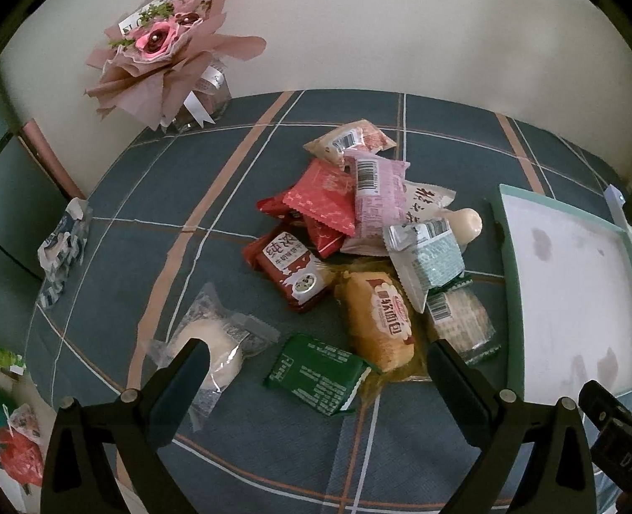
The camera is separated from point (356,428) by 15.7 cm.
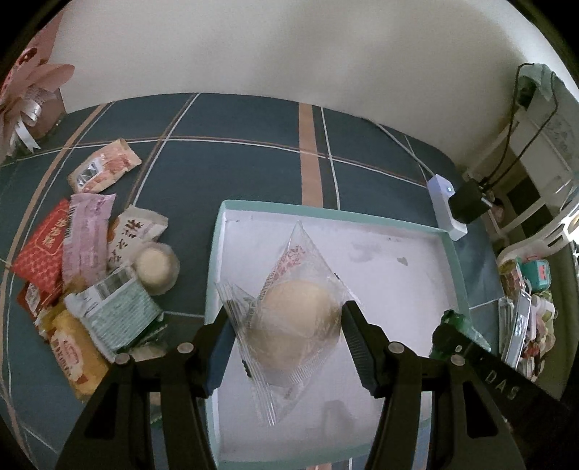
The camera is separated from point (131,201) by 20.3 cm.
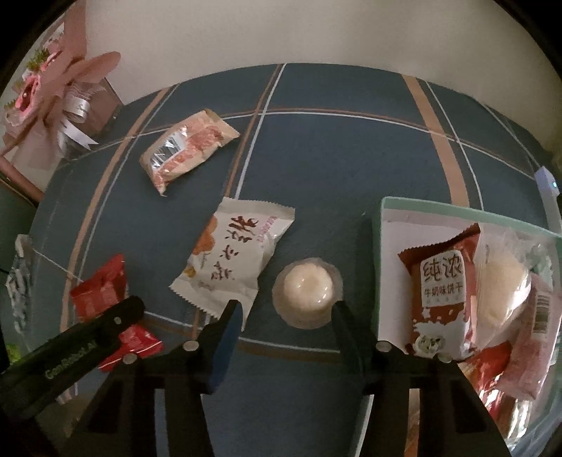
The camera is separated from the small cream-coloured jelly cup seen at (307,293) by 11.0 cm.
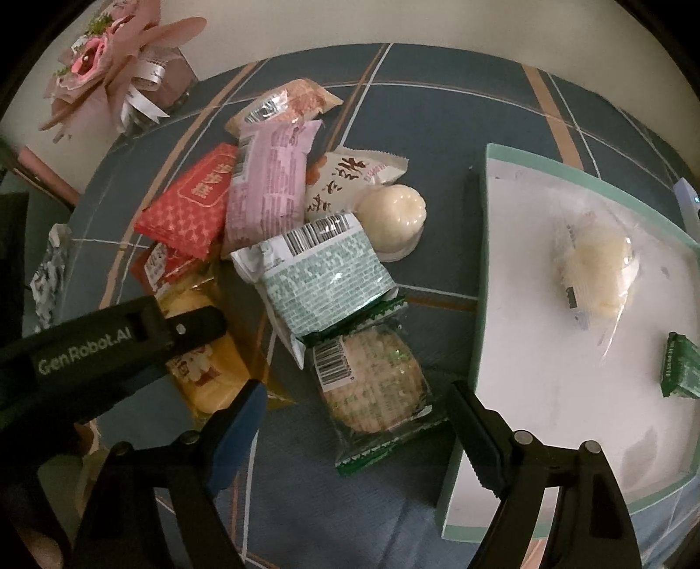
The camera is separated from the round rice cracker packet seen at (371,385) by 12.4 cm.
